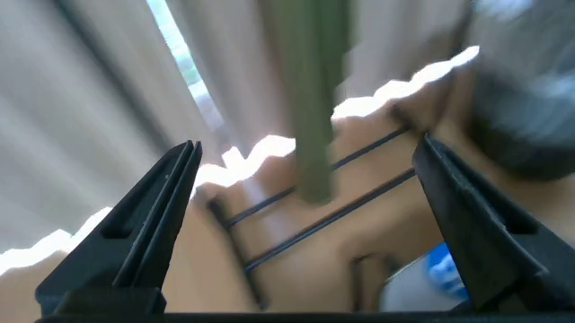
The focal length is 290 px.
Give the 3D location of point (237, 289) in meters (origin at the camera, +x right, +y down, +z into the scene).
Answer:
(-0.128, 0.339, 0.764)

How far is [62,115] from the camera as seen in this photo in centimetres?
62.9

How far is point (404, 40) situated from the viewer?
2.953ft

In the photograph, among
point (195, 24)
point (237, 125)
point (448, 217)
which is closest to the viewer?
point (448, 217)

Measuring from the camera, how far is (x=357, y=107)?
101.3 cm

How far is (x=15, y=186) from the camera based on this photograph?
2.259 ft

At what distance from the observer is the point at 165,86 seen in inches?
26.79

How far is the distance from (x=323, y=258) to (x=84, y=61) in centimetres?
71.1

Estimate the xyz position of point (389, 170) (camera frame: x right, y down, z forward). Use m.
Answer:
(0.313, 0.032, 0.890)

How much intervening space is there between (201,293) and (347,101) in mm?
730

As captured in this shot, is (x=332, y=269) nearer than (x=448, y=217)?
No

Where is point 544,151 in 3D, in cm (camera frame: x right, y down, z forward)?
(69.2, -2.4, 77.8)

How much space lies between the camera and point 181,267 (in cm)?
81.5

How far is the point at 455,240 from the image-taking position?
117 millimetres

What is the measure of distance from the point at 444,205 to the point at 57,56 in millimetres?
689

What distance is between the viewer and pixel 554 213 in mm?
781

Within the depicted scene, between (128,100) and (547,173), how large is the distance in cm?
113.6

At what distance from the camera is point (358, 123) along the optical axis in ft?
3.312

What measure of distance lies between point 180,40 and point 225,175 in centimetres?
45.2

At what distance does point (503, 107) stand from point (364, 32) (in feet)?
1.413

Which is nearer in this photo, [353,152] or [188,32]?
[188,32]

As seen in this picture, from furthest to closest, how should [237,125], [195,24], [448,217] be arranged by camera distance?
[237,125]
[195,24]
[448,217]

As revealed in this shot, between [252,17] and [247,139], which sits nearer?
[252,17]
